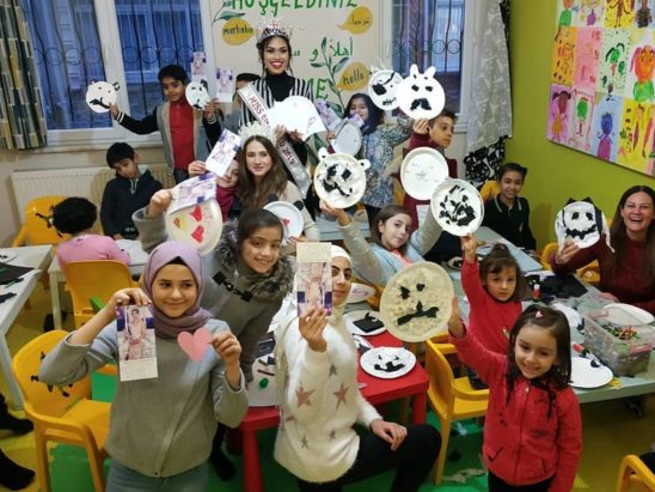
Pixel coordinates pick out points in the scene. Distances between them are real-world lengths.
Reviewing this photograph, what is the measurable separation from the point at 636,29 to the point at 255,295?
114 inches

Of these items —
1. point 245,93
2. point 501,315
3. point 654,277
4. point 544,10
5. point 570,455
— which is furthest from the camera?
point 544,10

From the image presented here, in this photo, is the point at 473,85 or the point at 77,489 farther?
the point at 473,85

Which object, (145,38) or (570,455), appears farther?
(145,38)

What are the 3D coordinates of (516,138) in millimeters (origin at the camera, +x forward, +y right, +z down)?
(5112, 1677, -952)

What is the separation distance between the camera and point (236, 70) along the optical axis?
16.3ft

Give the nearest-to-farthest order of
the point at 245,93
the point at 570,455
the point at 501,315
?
the point at 570,455 < the point at 501,315 < the point at 245,93

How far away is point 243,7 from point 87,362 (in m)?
3.68

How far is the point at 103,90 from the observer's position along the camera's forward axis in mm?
4513

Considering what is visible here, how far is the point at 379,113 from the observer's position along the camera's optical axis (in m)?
4.60

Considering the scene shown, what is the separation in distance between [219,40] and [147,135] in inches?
39.0

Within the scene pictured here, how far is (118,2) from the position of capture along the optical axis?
4830 mm

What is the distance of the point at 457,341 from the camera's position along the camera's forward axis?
201cm

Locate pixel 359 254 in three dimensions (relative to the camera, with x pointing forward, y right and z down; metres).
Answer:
(2.88, 0.16, 0.04)

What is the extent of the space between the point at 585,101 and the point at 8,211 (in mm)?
4597

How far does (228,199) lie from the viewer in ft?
11.2

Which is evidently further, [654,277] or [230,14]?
[230,14]

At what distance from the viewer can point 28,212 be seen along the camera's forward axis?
182 inches

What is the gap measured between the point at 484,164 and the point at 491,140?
224 mm

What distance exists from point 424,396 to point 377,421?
39 centimetres

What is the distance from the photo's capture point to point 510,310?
249 centimetres

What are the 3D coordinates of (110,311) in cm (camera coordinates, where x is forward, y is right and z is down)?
(186, -66, 20)

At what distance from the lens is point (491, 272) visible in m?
2.47
